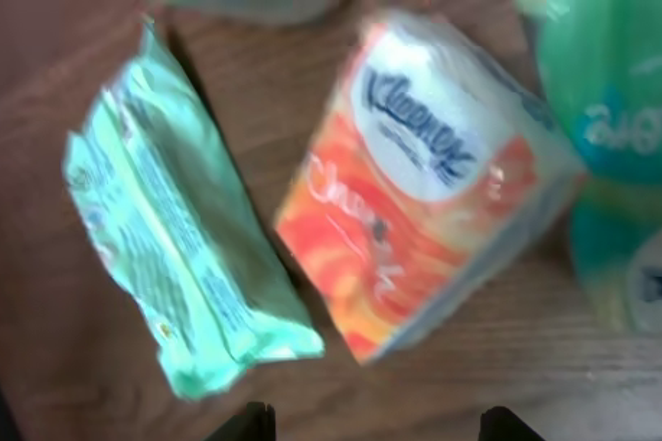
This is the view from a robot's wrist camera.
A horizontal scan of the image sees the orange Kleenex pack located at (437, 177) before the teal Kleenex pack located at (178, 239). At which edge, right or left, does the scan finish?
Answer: Left.
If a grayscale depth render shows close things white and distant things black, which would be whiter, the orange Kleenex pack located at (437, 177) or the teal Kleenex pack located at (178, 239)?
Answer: The orange Kleenex pack.
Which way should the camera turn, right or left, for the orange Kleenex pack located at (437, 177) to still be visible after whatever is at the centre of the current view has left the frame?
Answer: Right.
